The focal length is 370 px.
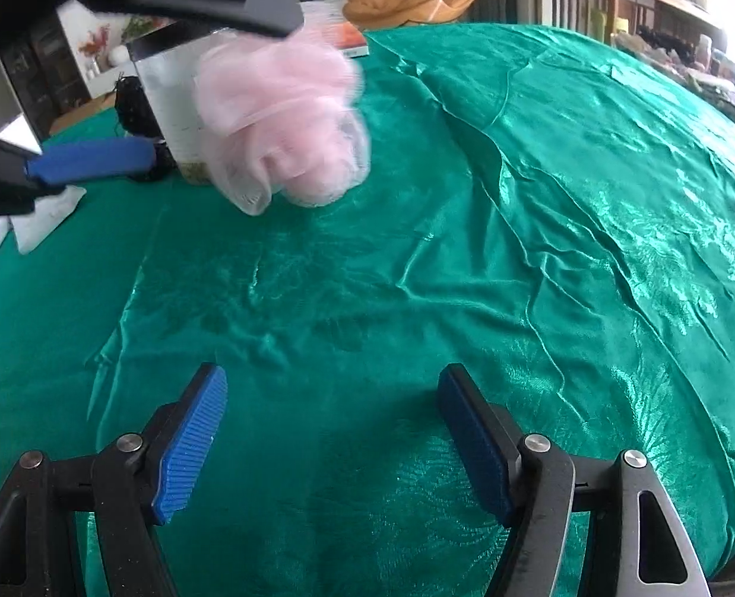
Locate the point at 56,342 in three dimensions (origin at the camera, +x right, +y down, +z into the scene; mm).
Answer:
(-177, 30, 154)

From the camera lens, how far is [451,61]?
1.161 feet

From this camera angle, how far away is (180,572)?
0.282ft

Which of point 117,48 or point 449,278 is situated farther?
point 117,48

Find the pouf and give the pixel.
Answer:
(284, 130)

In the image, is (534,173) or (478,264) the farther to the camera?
(534,173)

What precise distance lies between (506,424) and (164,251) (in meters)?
0.20

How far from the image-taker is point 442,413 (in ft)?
0.38

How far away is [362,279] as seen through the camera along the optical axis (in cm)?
16.1

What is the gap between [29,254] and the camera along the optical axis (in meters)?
0.22

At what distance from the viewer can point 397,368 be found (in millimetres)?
132

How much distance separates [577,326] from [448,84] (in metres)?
0.26

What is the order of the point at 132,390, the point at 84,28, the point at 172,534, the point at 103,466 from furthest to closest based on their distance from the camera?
the point at 84,28 > the point at 132,390 > the point at 172,534 > the point at 103,466

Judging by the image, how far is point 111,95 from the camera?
2.03 metres

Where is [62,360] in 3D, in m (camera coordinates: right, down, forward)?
(-0.164, 0.038, 0.146)

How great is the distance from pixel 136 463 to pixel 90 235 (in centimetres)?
23.7

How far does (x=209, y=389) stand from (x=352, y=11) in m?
2.20

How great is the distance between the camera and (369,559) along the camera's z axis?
0.297 ft
